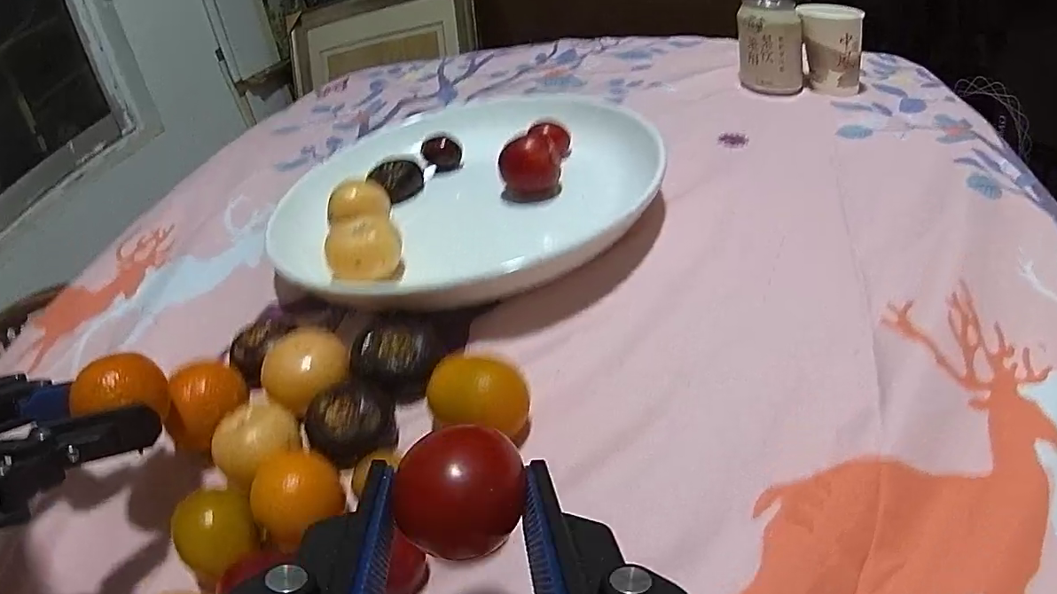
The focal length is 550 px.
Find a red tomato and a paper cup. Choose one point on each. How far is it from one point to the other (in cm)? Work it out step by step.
Red tomato: at (458, 488), depth ~ 10.5 cm
Paper cup: at (828, 25), depth ~ 35.3 cm
Gap across the image ~ 46.2 cm
Depth gap = 35.3 - 10.5 = 24.8 cm
Distance = sqrt(gap across the image**2 + depth gap**2) = sqrt(46.2**2 + 24.8**2) = 52.4 cm
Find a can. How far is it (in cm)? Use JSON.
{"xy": [769, 25], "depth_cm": 37.6}
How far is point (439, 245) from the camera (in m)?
0.324
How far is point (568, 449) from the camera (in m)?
0.203
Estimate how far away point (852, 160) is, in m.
0.306
